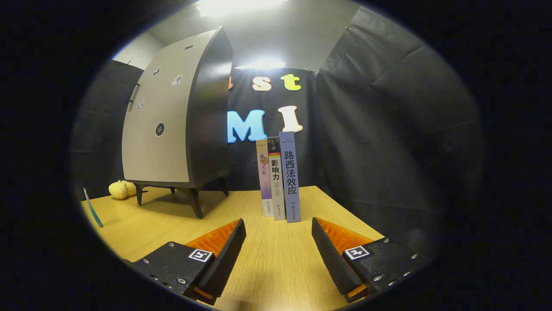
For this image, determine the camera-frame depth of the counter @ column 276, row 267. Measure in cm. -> 15.6 cm.
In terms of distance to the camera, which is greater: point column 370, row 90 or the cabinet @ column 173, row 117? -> Point column 370, row 90.
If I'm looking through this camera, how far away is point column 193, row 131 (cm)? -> 32.8 cm.
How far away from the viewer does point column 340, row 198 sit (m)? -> 0.852 m.
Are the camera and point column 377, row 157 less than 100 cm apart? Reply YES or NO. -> YES.
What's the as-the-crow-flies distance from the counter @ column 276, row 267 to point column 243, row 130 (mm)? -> 1049 mm.
